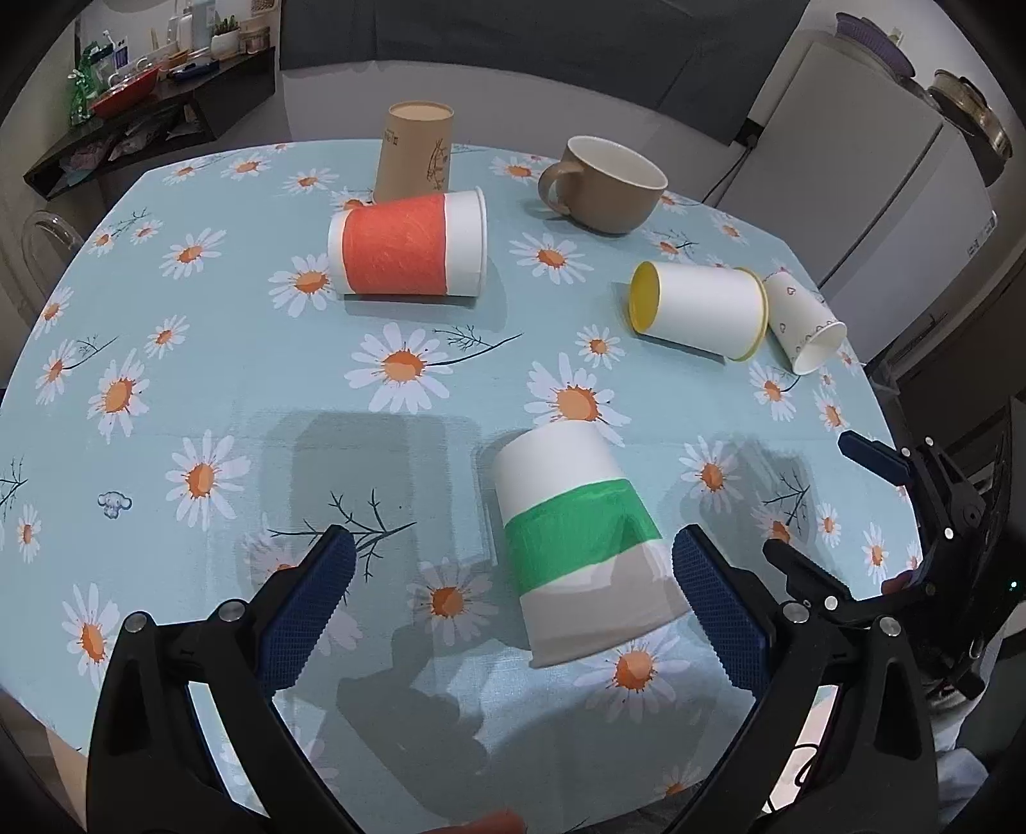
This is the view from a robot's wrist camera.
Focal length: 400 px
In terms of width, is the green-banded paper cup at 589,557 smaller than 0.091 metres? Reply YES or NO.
YES

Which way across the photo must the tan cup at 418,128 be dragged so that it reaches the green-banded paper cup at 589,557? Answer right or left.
right

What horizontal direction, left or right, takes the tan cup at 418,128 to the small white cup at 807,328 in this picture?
right

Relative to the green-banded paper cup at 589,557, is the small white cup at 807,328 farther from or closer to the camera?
farther

